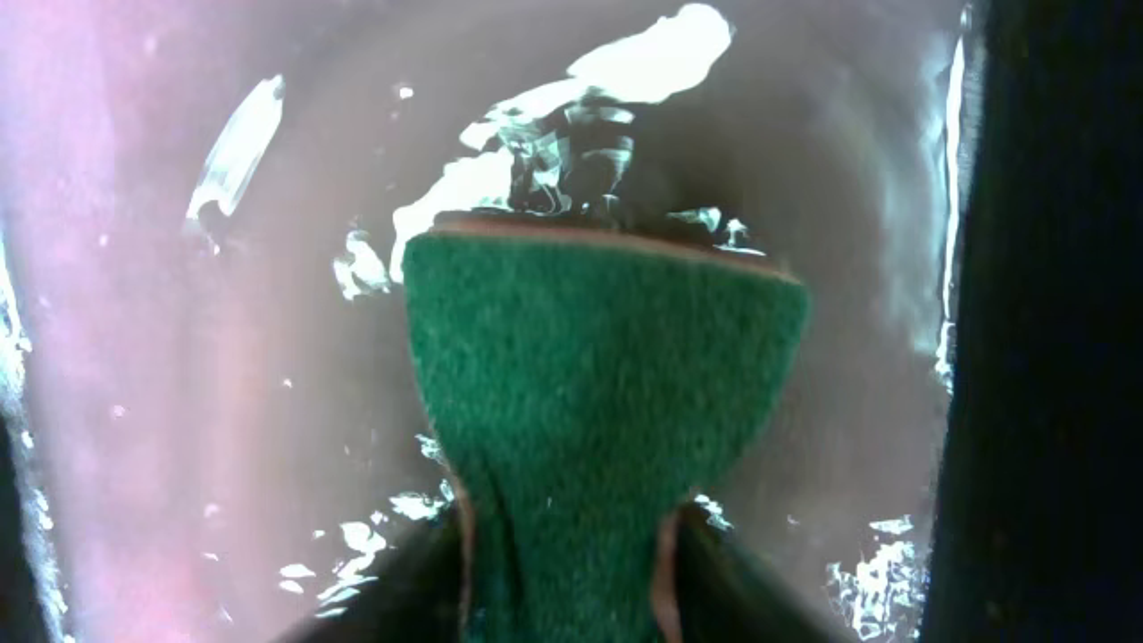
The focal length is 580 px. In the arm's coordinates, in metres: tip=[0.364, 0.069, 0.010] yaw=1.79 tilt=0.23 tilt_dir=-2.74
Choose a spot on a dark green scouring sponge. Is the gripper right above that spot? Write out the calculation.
Dark green scouring sponge: pixel (604, 340)
Where the gripper would land: (565, 531)
Error right in the picture ≈ 0.006 m
Error up in the picture ≈ 0.033 m
Picture right, in the arm's axes = (cos(yaw), sin(yaw)) = (cos(1.79), sin(1.79)) = (-0.217, 0.976)
Picture up, in the arm's axes = (-sin(yaw), cos(yaw)) = (-0.976, -0.217)
Move = error right × picture right + error up × picture up = 0.006 × (-0.217, 0.976) + 0.033 × (-0.976, -0.217) = (-0.034, -0.001) m
New position = tip + move = (0.364, 0.069) + (-0.034, -0.001) = (0.330, 0.068) m
Distance to move = √((-0.034)² + (-0.001)²) = 0.034 m
Lined up (within 0.02 m)? 0.034 ≥ 0.02, so no
